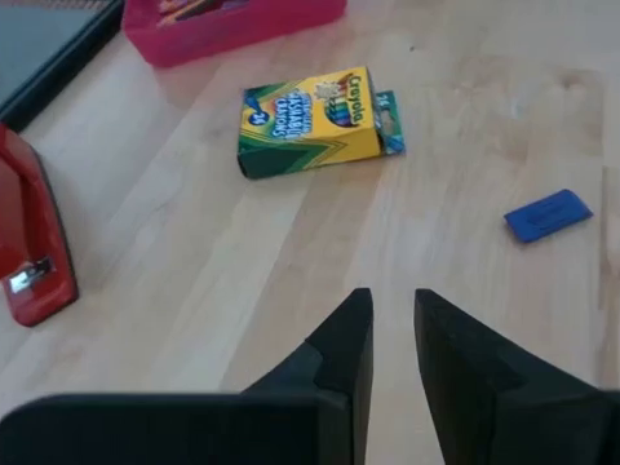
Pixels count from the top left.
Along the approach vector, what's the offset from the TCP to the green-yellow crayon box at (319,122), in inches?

approximately 8.0 inches

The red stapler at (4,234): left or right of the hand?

left

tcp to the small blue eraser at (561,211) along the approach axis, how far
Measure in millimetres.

approximately 140 millimetres

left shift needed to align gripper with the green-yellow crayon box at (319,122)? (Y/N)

Y

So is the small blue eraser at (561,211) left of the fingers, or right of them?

right

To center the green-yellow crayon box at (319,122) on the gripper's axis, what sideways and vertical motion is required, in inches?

left by 1.4 inches, up by 1.2 inches

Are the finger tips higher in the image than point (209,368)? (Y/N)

Y

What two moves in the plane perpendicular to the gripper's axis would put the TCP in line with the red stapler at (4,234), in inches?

left by 8.6 inches, down by 1.1 inches

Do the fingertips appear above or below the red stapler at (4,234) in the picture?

below

